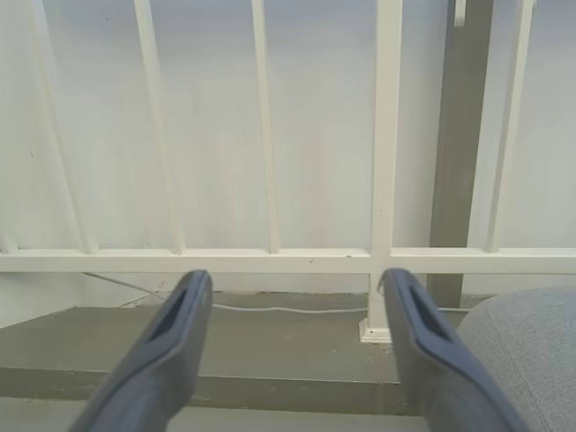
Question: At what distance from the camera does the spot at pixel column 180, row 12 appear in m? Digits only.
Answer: 0.939

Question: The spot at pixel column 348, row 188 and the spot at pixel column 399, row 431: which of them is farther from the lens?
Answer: spot at pixel column 348, row 188

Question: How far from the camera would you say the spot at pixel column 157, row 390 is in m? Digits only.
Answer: 0.077

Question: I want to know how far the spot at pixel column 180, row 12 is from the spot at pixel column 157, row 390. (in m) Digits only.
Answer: 0.999

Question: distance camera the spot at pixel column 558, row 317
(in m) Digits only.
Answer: 0.439

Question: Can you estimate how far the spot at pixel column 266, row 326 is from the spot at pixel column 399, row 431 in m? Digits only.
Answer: 0.337

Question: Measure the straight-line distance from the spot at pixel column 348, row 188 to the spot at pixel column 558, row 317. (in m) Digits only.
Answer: 0.619

